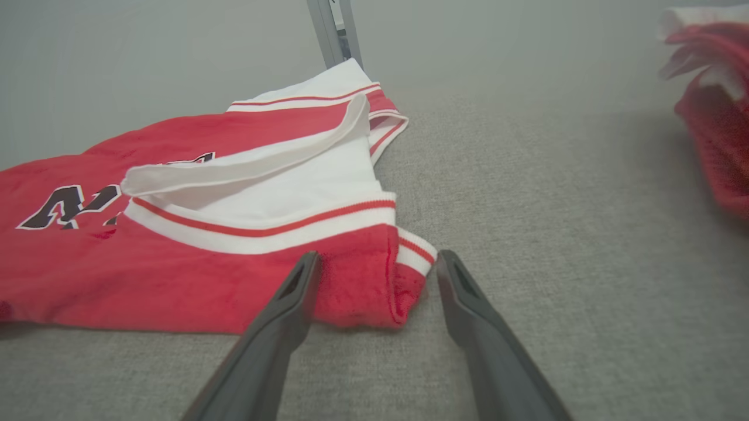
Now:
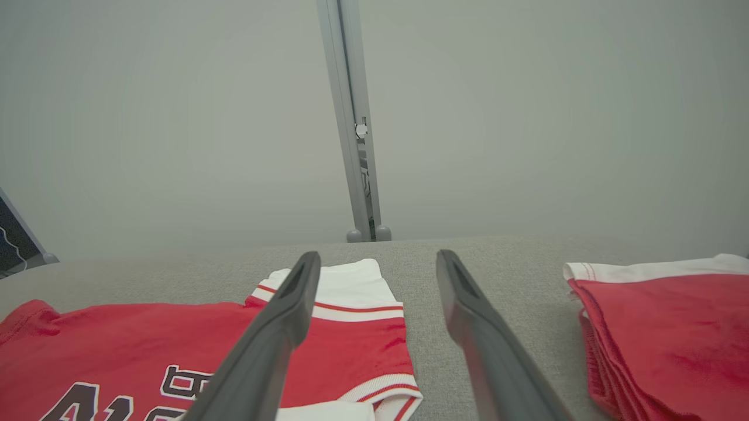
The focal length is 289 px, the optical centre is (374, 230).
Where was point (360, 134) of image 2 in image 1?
out of view
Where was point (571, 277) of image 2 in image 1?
[677, 27]
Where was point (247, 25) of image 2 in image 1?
out of view
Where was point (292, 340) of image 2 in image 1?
on the gripper
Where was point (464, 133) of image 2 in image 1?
out of view
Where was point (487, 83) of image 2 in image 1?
out of view
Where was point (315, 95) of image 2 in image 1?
out of view
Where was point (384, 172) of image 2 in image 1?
[366, 24]
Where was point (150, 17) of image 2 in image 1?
out of view
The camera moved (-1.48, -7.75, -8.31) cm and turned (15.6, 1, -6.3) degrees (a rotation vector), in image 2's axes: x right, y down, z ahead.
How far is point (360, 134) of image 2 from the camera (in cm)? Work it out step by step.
In image 1: out of view, so can't triangulate
Depth by eye ~ 63.3 cm
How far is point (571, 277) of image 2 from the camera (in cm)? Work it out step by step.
In image 1: (677, 27)
Lens distortion: too large to triangulate
Depth by eye ~ 22.7 cm
